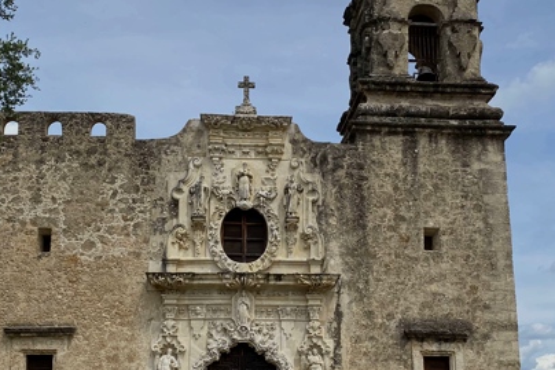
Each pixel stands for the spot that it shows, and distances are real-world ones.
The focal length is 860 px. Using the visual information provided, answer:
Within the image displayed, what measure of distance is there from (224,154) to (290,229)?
2.34 metres

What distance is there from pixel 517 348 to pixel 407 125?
5753mm

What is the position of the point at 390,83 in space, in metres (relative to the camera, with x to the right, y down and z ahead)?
(2.74, -2.45, 20.83)

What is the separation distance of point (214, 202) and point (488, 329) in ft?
22.6

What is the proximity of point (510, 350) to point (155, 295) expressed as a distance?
816 cm

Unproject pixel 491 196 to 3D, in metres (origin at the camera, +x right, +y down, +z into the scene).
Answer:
(5.10, 0.26, 20.52)

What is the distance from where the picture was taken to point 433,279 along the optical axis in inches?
781

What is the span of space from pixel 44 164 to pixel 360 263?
7.61m

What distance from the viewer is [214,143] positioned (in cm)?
2009

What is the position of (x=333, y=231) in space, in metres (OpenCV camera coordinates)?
(1.29, 1.08, 19.82)

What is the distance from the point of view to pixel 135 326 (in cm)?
1893

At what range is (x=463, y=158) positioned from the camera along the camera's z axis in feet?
67.7

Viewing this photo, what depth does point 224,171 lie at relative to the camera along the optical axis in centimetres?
1994

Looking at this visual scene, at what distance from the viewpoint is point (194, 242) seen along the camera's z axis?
63.7 ft

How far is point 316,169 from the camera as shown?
66.2 ft

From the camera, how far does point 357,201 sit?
20044mm

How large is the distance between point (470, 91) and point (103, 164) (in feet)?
29.6

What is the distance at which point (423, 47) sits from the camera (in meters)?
22.4
